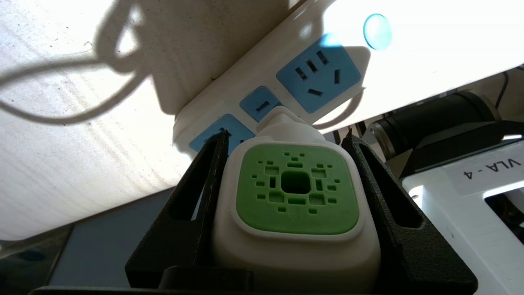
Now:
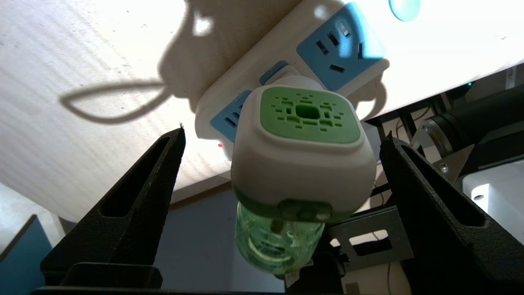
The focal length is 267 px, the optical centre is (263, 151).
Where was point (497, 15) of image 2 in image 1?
[429, 51]
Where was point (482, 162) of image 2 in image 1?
[418, 166]
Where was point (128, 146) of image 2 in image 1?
[73, 162]
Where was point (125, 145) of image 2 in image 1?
[69, 162]
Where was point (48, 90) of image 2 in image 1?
out of view
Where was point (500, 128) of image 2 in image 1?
[434, 133]
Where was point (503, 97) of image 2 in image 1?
[436, 105]
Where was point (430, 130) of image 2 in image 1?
[376, 133]
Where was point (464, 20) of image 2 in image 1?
[403, 53]
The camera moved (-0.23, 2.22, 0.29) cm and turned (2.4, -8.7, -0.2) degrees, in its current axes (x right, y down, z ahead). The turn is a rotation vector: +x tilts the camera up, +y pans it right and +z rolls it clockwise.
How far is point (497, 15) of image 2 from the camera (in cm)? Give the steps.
Same point in image 1: (429, 51)
Lens distortion: small
With the camera's turn undone = (429, 51) rotated by (-2.4, 8.7, 0.2) degrees = (489, 53)
Disparity in y = 53 - 15 = 38 px
Pixels from centre = 53 - 151 = -98 px
Depth = (focal length · move down - pixels from centre · move ahead) / disparity = (267 · 2.22 - (-98) · 0.29) / 38 = (592.74 - (-28.42)) / 38 = 621.16 / 38 = 16.3 cm
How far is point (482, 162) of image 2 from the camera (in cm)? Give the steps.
Same point in image 1: (418, 166)
Lens distortion: small
With the camera's turn undone = (418, 166) rotated by (-2.4, 8.7, 0.2) degrees = (479, 180)
Disparity in y = 180 - 162 = 18 px
Pixels from centre = 180 - 151 = 29 px
Depth = (focal length · move down - pixels from centre · move ahead) / disparity = (267 · 2.22 - 29 · 0.29) / 18 = (592.74 - 8.41) / 18 = 584.33 / 18 = 32.5 cm
